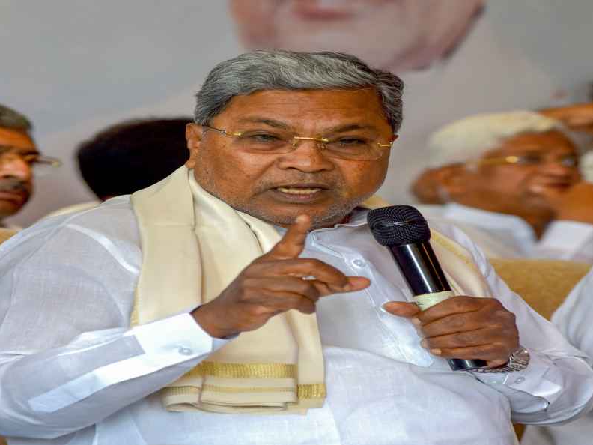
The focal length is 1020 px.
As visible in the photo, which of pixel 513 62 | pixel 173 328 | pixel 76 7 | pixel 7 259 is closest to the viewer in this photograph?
pixel 173 328

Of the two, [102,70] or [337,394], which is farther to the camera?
[102,70]

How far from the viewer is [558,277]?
11.7 ft

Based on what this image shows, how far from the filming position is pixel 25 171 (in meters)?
4.73

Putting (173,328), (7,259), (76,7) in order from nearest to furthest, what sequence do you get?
(173,328)
(7,259)
(76,7)

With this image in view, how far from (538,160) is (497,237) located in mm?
538

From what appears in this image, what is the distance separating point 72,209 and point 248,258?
2.35 meters

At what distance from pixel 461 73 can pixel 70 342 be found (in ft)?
13.3

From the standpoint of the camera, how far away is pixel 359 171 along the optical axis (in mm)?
2746

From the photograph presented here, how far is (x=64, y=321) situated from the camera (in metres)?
2.21

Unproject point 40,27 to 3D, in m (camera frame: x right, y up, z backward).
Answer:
(-1.22, 0.93, -4.85)

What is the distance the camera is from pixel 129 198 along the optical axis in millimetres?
2759

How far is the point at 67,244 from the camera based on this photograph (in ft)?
7.92

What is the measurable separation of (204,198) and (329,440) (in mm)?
736

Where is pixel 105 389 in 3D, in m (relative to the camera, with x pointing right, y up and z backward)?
(-0.39, -0.34, -2.08)

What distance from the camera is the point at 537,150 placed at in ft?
19.1

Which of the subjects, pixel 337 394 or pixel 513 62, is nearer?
pixel 337 394

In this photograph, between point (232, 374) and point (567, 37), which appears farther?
point (567, 37)

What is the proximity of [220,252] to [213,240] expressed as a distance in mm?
53

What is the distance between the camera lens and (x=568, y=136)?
5.94 m

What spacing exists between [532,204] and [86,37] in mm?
2586

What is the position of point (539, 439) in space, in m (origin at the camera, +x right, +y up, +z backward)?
(0.76, -0.68, -3.20)

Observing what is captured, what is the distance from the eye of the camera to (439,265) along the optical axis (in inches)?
88.7
